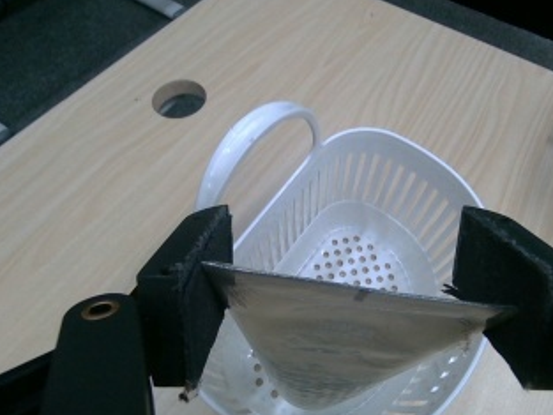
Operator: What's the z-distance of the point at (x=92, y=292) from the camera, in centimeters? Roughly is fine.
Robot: Somewhere near 28 centimeters.
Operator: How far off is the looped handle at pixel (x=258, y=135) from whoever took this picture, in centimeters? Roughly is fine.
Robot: I'd say 14 centimeters.
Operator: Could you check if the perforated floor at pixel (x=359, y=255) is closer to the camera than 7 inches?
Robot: No.
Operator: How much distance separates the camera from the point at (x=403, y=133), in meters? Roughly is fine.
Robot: Depth: 0.34 meters.
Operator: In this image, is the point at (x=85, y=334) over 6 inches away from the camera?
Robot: No.
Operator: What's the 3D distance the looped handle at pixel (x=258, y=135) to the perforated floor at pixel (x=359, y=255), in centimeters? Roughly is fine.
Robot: It's about 16 centimeters.
